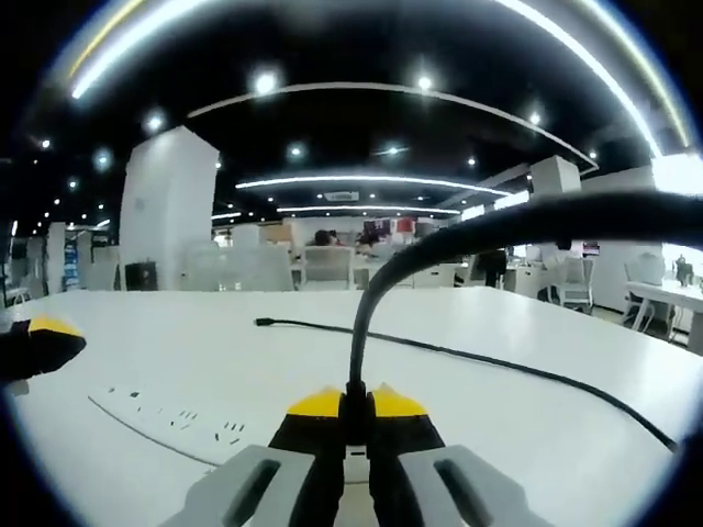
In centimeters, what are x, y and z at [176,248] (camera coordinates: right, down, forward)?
(-198.9, -32.2, 201.6)

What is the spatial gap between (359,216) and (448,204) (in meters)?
2.263

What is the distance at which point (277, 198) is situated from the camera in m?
5.088

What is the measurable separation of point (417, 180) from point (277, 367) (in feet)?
16.799

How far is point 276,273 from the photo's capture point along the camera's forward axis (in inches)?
37.99

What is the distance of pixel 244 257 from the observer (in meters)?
0.894

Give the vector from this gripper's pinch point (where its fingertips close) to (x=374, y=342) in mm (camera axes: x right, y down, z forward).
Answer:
(14, 30, 173)

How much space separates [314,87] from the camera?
1791 mm

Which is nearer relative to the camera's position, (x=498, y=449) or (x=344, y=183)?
(x=498, y=449)

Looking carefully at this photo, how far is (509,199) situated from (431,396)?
663.1 centimetres

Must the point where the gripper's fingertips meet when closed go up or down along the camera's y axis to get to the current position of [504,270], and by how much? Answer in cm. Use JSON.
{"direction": "up", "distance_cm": 11.6}

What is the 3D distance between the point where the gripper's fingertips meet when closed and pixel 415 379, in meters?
0.093

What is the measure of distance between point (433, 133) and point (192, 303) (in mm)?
3825

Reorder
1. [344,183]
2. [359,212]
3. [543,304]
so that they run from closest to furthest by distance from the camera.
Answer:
[543,304] → [344,183] → [359,212]

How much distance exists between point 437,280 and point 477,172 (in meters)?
3.815

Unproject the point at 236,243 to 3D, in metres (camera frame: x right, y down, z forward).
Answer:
(-1.106, -0.322, 1.963)

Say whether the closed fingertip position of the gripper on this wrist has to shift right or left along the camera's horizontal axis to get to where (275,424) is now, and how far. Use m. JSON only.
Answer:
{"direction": "left", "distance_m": 0.068}

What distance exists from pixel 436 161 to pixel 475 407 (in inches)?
190.95

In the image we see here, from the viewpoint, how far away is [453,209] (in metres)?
5.345

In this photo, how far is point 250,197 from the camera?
4.885 metres

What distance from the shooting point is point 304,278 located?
1.882 m

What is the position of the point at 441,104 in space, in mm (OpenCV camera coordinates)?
(1113, -2241, 2243)

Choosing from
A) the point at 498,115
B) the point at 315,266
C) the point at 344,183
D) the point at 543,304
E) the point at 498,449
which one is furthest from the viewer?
the point at 344,183

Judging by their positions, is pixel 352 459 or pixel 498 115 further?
pixel 498 115

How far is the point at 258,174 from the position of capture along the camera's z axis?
437.4 centimetres

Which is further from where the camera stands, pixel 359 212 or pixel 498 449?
pixel 359 212

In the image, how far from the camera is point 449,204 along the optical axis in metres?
5.257
